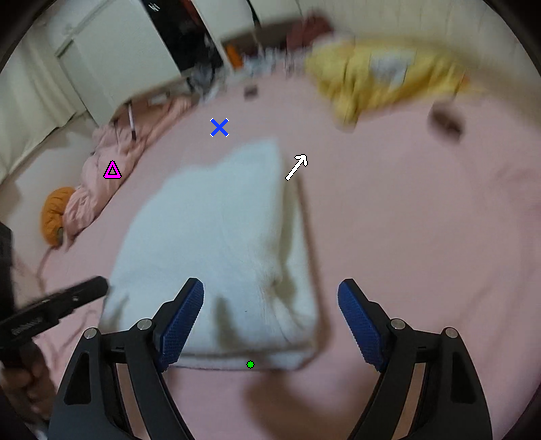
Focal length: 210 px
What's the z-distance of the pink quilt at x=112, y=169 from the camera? It's 24.7 in away.
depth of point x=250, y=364 5.1 in, roughly.
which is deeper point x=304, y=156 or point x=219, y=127 That would be point x=219, y=127.
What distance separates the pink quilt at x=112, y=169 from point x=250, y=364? It comes to 33.5 in.
